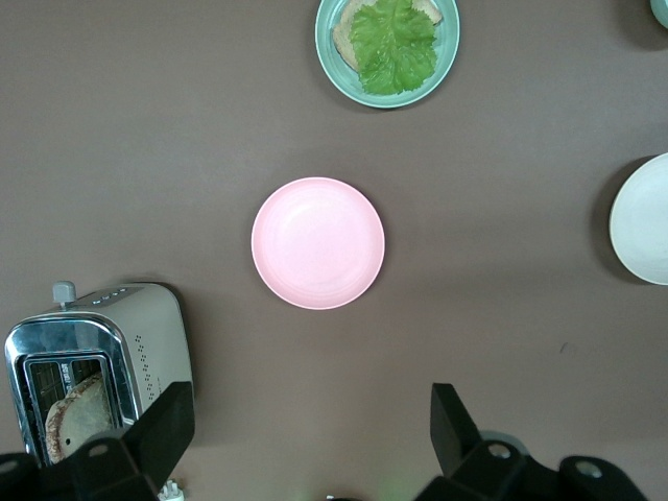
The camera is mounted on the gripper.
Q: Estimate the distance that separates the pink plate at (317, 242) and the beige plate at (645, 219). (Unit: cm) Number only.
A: 48.6
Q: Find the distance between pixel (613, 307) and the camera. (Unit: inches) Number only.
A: 24.9
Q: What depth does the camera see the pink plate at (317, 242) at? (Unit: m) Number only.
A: 0.623
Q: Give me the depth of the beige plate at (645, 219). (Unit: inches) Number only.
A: 23.2
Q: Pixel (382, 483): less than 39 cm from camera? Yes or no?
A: No
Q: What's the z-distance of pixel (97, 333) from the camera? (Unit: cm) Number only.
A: 47.2
